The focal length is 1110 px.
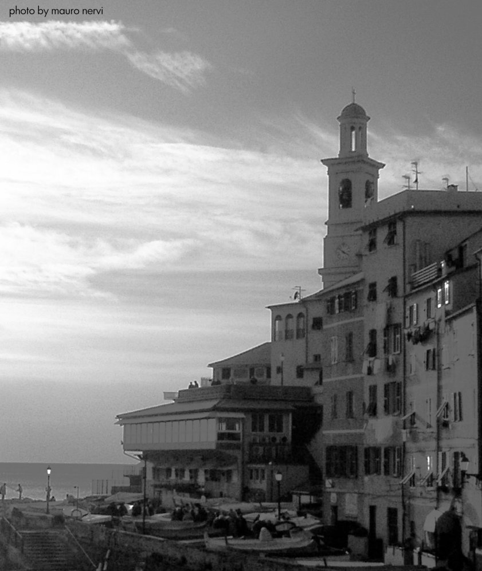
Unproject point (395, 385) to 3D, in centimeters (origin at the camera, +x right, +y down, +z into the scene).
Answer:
(834, 539, 6016)

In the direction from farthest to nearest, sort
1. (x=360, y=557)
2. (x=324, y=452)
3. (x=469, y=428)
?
(x=324, y=452) > (x=360, y=557) > (x=469, y=428)

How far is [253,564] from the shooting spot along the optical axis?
4556 centimetres

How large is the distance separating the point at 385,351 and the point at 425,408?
6.22 meters

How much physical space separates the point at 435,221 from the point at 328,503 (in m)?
19.2

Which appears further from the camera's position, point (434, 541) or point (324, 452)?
point (324, 452)

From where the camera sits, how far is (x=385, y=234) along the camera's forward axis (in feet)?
203

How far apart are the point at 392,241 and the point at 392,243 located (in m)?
0.06

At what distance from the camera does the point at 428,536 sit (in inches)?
2020

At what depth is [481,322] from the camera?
153ft

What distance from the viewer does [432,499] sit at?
5381cm

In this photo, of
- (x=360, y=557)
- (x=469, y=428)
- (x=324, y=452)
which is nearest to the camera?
(x=469, y=428)

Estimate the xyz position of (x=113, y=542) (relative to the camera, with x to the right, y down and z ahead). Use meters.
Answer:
(-6.99, 14.04, 60.81)

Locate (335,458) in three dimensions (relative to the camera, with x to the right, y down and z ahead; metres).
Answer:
(5.72, 10.46, 67.25)

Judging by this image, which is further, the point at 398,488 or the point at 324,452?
the point at 324,452

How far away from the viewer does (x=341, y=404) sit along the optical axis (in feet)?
220

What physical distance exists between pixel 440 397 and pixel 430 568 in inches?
431

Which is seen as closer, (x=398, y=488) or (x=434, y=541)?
(x=434, y=541)

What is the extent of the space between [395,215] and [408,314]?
18.3 feet

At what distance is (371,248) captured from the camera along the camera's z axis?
208ft

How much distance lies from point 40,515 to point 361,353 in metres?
25.9

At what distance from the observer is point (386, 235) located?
61688mm

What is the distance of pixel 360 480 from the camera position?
63719 millimetres
